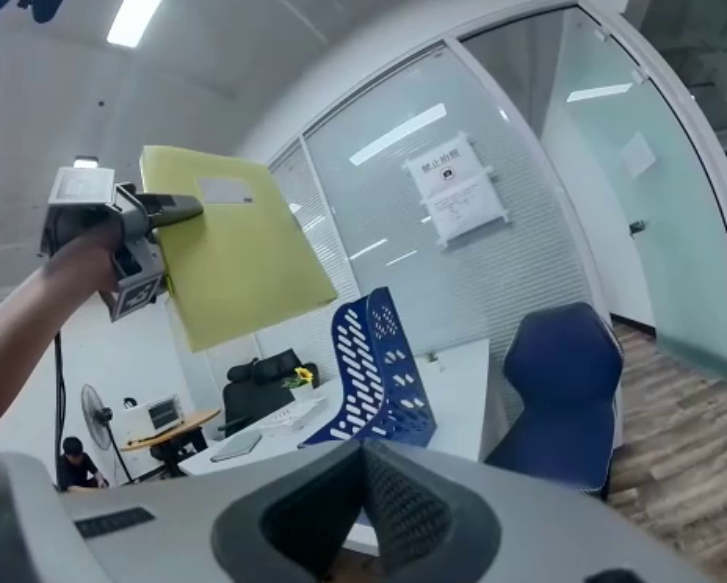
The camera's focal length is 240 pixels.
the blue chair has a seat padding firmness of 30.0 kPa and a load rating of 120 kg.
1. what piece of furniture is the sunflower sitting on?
the white desk
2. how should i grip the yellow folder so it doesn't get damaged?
pinch it firmly but gently near an edge and keep it closed so nothing slips out or bends.
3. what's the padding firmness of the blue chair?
the blue chair's padding firmness is 30.0 kPa.
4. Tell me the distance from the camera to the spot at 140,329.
260.2 centimeters.
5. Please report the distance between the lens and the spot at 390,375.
37.0 centimeters.
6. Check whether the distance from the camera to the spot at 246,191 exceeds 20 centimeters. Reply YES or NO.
YES.
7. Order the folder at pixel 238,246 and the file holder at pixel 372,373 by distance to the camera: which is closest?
The folder.
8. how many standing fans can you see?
just one
